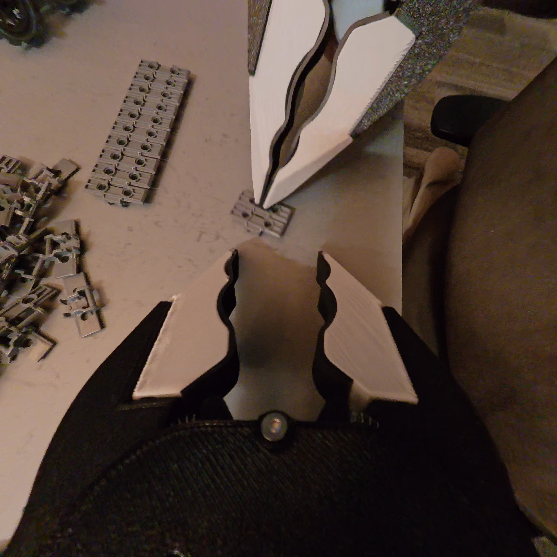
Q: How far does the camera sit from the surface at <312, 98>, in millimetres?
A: 198
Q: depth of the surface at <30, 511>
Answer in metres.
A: 0.094
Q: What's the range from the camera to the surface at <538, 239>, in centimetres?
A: 13.6
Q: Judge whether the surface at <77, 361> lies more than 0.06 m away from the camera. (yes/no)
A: Yes.
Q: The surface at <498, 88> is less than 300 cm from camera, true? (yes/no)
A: Yes.
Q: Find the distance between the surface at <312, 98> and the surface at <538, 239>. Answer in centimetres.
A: 19.0
